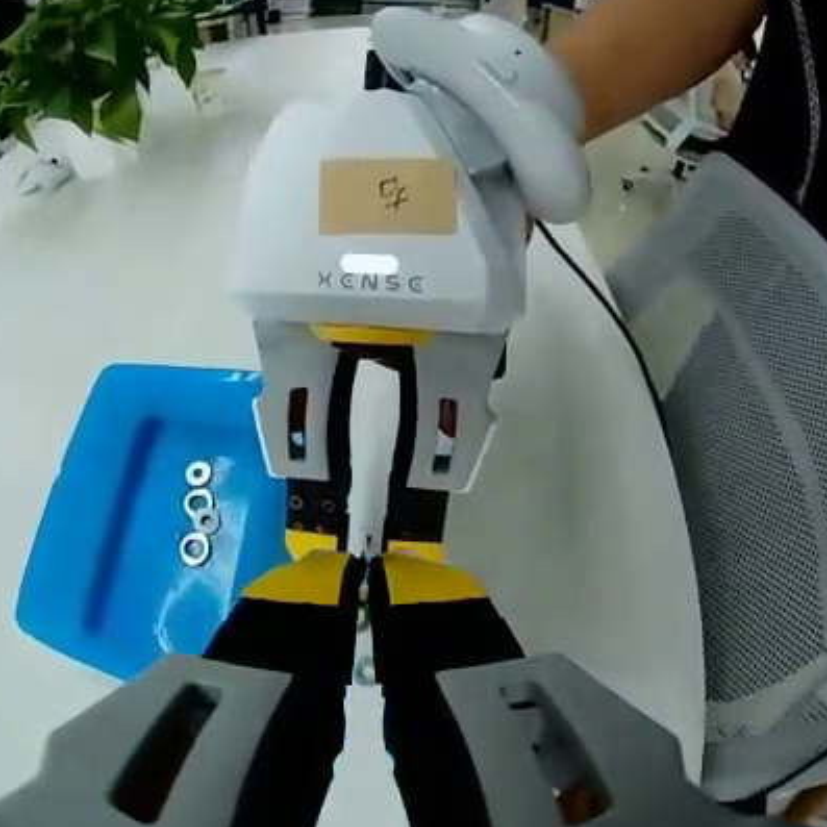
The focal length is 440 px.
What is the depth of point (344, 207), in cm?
7.7
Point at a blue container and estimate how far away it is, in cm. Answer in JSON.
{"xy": [109, 594], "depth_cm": 19.3}
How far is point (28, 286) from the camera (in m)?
0.380
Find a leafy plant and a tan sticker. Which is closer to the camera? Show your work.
Leafy plant: pixel (76, 57), depth ≈ 34.7 cm
Tan sticker: pixel (367, 196), depth ≈ 7.7 cm
Comparison: 7.7 < 34.7
Closer: tan sticker
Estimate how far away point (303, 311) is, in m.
0.084
